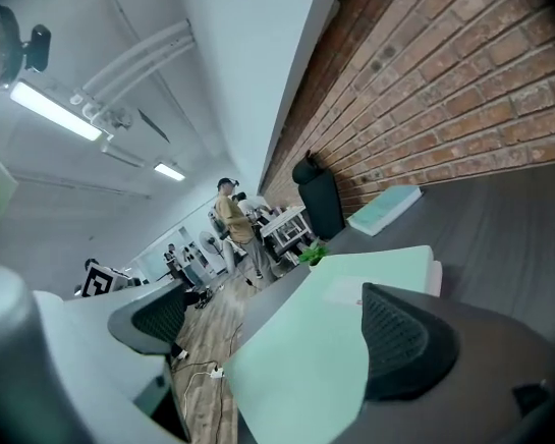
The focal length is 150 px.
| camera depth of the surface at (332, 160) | 0.9 m |
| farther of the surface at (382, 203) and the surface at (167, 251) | The surface at (167, 251) |
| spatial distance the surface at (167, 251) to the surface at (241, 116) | 4.9 m |
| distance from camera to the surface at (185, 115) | 2.1 m |
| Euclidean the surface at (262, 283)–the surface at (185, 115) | 3.2 m |
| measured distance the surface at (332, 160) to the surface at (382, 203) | 0.5 m |
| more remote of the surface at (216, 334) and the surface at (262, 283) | The surface at (262, 283) |
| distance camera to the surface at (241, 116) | 1.3 m |
